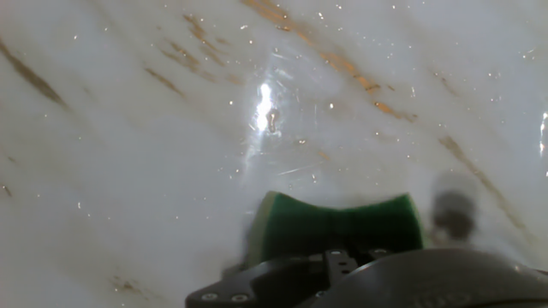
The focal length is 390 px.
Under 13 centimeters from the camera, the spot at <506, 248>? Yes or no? no
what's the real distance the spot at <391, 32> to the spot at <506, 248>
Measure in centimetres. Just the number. 14.9
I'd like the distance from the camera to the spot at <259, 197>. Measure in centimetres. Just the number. 23.5
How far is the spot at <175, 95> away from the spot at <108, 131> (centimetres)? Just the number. 4.6
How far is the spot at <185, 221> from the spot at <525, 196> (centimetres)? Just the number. 20.7
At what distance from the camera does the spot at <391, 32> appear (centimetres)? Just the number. 23.9
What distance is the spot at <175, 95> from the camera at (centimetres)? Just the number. 23.6
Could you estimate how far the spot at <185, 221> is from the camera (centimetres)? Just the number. 23.4
